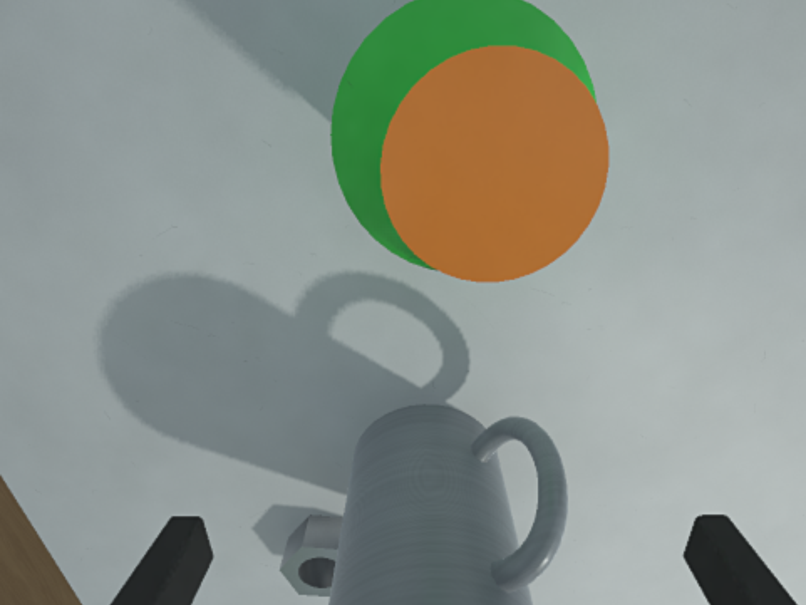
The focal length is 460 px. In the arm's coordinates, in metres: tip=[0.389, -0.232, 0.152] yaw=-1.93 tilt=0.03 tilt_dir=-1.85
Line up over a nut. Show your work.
Nut: pixel (307, 545)
Spot straight below the gripper: (430, 310)
Error right in the picture ≈ -0.065 m
Error up in the picture ≈ -0.125 m
Picture right, in the arm's axes = (cos(yaw), sin(yaw)) = (cos(-1.93), sin(-1.93)) = (-0.352, -0.936)
Picture up, in the arm's axes = (-sin(yaw), cos(yaw)) = (0.936, -0.352)
Move = error right × picture right + error up × picture up = -0.065 × (-0.352, -0.936) + (-0.125) × (0.936, -0.352) = (-0.094, 0.105) m
New position = tip + move = (0.389, -0.232) + (-0.094, 0.105) = (0.295, -0.127) m
Length of the move = √((-0.094)² + 0.105²) = 0.141 m
Already lined up (within 0.02 m)? 0.141 ≥ 0.02, so no
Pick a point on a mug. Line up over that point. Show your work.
Mug: pixel (443, 527)
Spot straight below the gripper: (430, 310)
Error right in the picture ≈ 0.002 m
Error up in the picture ≈ -0.051 m
Picture right, in the arm's axes = (cos(yaw), sin(yaw)) = (cos(-1.93), sin(-1.93)) = (-0.352, -0.936)
Picture up, in the arm's axes = (-sin(yaw), cos(yaw)) = (0.936, -0.352)
Move = error right × picture right + error up × picture up = 0.002 × (-0.352, -0.936) + (-0.051) × (0.936, -0.352) = (-0.048, 0.016) m
New position = tip + move = (0.389, -0.232) + (-0.048, 0.016) = (0.341, -0.216) m
Length of the move = √((-0.048)² + 0.016²) = 0.051 m
Already lined up (within 0.02 m)? 0.051 ≥ 0.02, so no
